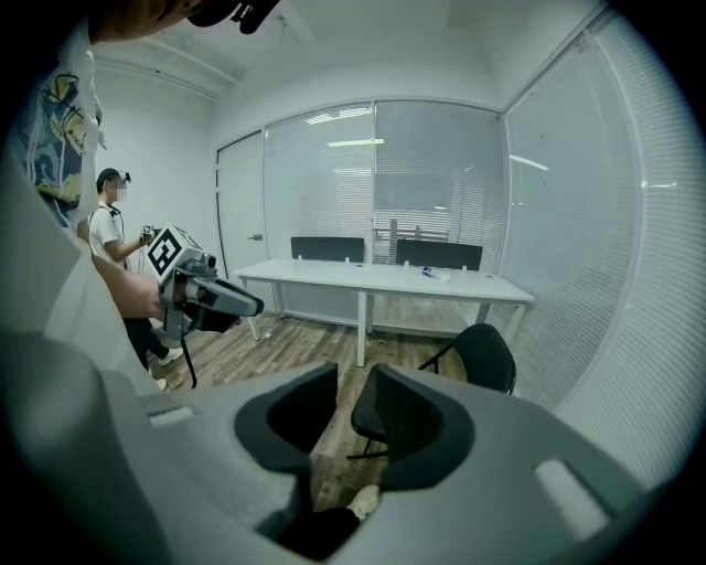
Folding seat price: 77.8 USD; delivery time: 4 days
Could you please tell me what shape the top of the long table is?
The top of the table is a long rectangle.

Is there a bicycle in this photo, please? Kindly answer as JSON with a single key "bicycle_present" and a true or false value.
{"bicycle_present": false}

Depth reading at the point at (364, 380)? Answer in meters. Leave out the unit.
1.17

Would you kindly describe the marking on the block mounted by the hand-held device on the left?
It has a black-and-white square marker pattern, similar to a simple QR code.

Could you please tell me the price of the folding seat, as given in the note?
77.8 USD

